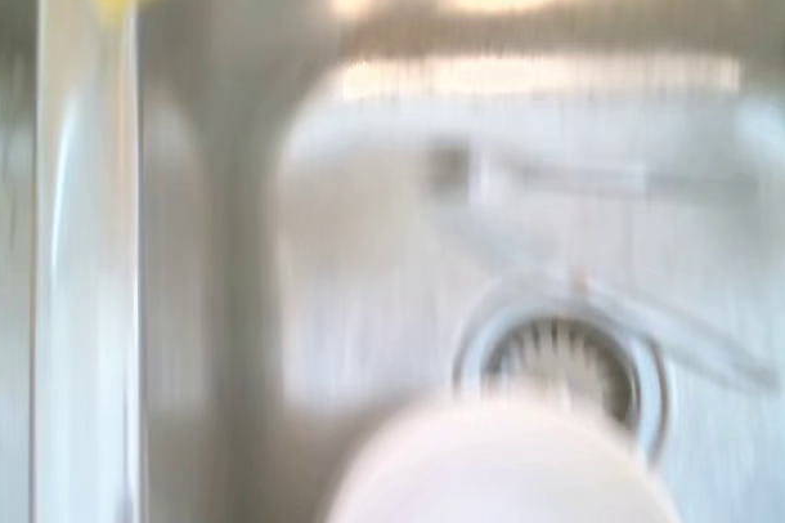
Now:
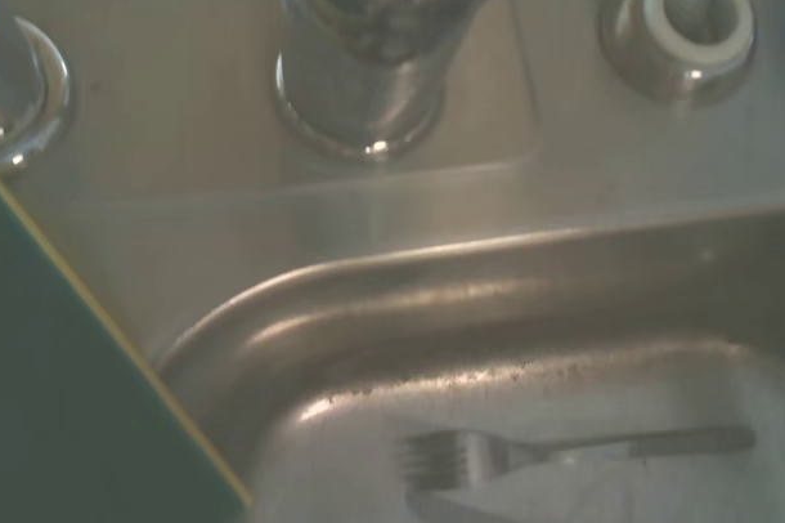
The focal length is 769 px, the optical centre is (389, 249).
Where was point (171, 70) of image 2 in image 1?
out of view
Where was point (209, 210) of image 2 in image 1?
out of view
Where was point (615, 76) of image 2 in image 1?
out of view
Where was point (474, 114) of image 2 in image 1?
out of view
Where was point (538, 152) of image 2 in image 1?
out of view
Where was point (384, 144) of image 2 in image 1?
out of view
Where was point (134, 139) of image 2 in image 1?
out of view
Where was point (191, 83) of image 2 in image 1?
out of view
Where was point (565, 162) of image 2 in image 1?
out of view
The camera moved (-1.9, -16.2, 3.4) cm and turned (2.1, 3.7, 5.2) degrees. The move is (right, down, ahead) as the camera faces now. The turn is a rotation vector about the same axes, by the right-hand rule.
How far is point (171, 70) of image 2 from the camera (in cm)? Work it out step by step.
Match in image 1: out of view, so can't triangulate
Depth by eye ~ 44.5 cm
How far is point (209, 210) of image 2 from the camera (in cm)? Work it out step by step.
Match in image 1: out of view, so can't triangulate
Depth by eye ~ 42.3 cm
